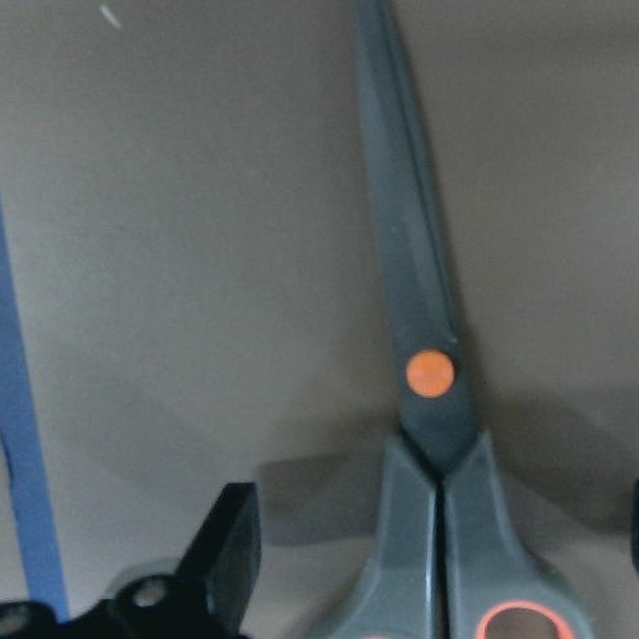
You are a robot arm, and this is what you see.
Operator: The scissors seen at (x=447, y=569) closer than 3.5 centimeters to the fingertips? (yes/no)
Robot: yes
